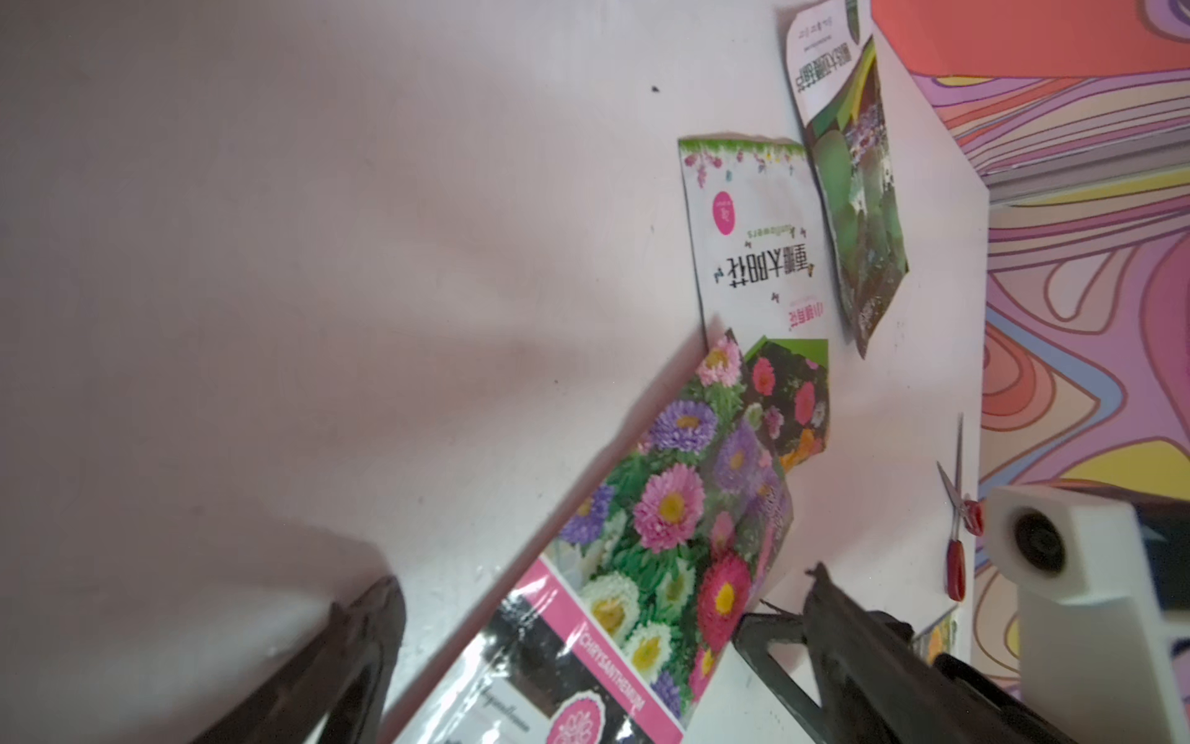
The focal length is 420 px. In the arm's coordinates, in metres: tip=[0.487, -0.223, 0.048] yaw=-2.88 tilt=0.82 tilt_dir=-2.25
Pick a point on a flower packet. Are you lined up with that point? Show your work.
Flower packet: at (592, 657)
Spot straight below the gripper: (524, 551)
Gap right in the picture ~ 0.025 m
Gap up in the picture ~ -0.040 m
Picture right, in the arm's axes = (cos(yaw), sin(yaw)) = (cos(-2.88), sin(-2.88)) = (-0.966, -0.259)
Picture up, in the arm's axes = (-sin(yaw), cos(yaw)) = (0.259, -0.966)
Move = gap right * picture right + gap up * picture up = 0.025 * (-0.966, -0.259) + (-0.040) * (0.259, -0.966) = (-0.035, 0.032) m
New position = tip + move = (0.487, -0.223) + (-0.035, 0.032) = (0.452, -0.191) m
Distance to move = sqrt((-0.035)**2 + 0.032**2) = 0.047 m
Lined up (within 0.02 m)? 0.047 >= 0.02, so no
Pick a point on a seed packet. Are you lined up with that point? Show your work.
Seed packet: at (828, 44)
Spot straight below the gripper: (524, 551)
Gap right in the picture ~ 0.180 m
Gap up in the picture ~ 0.207 m
Picture right, in the arm's axes = (cos(yaw), sin(yaw)) = (cos(-2.88), sin(-2.88)) = (-0.966, -0.259)
Picture up, in the arm's axes = (-sin(yaw), cos(yaw)) = (0.259, -0.966)
Move = gap right * picture right + gap up * picture up = 0.180 * (-0.966, -0.259) + 0.207 * (0.259, -0.966) = (-0.120, -0.247) m
New position = tip + move = (0.487, -0.223) + (-0.120, -0.247) = (0.367, -0.470) m
Distance to move = sqrt((-0.120)**2 + (-0.247)**2) = 0.275 m
Lined up (within 0.02 m)? 0.275 >= 0.02, so no
